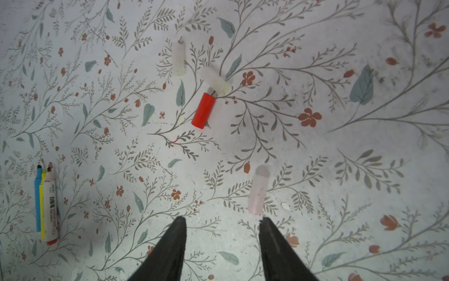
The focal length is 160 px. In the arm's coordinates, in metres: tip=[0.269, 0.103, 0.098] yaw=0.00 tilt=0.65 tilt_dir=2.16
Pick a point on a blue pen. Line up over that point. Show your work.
Blue pen: pixel (38, 179)
Going straight down, the gripper lands at: (251, 190)
Offset right in the picture ≈ -0.414 m
Offset up in the picture ≈ -0.013 m (measured in the arm's xy plane; from this camera angle, the point appears above the landing spot)
Picture right, in the arm's axes = (cos(yaw), sin(yaw)) = (cos(0.00), sin(0.00)) = (1.000, 0.000)
Picture up, in the arm's axes = (-sin(yaw), cos(yaw)) = (0.000, 1.000)
Move = offset right × picture right + offset up × picture up = -0.414 × (1.000, 0.000) + (-0.013) × (0.000, 1.000) = (-0.414, -0.013) m
New position = tip + move = (0.269, 0.103) + (-0.414, -0.013) = (-0.145, 0.090) m
Length of the move = √((-0.414)² + (-0.013)²) = 0.414 m
Already lined up (within 0.02 m)? 0.414 ≥ 0.02, so no
